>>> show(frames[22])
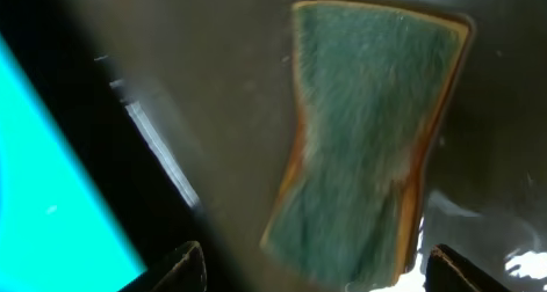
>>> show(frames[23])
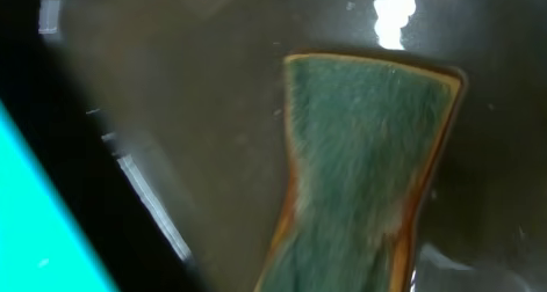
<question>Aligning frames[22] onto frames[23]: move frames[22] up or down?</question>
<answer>down</answer>
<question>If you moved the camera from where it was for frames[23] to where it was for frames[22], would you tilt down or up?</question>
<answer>down</answer>
